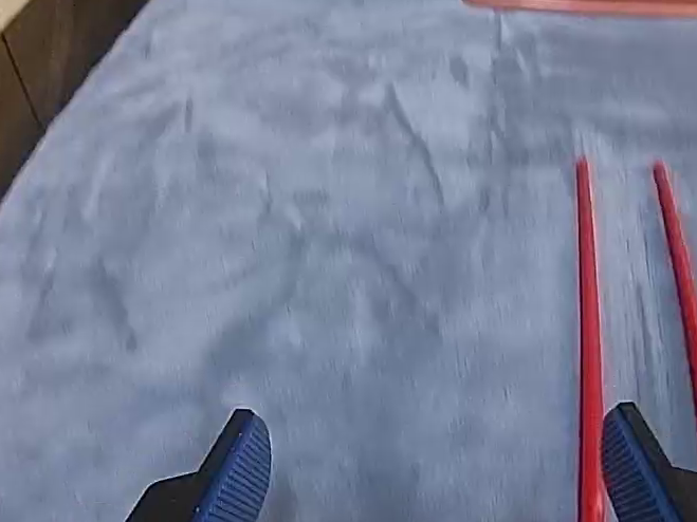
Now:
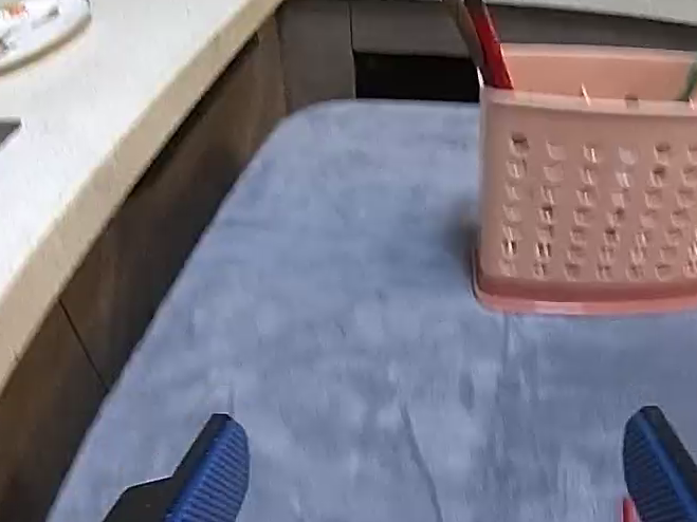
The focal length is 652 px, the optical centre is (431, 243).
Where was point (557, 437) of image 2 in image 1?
[568, 109]
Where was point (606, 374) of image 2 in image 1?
[613, 59]
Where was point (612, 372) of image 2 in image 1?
[620, 58]
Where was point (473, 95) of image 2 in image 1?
out of view
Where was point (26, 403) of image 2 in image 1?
out of view
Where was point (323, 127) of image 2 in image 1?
out of view
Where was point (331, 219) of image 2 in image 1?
out of view
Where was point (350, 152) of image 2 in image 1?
out of view
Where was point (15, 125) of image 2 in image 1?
out of view
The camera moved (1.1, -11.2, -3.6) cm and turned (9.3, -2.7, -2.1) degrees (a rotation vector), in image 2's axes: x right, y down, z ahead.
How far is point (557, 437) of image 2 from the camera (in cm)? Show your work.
Match in image 1: (568, 109)
Lens distortion: too large to triangulate
Estimated depth ≈ 32.4 cm
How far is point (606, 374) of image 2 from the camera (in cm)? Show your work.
Match in image 1: (613, 59)
Lens distortion: too large to triangulate
Estimated depth ≈ 35.4 cm
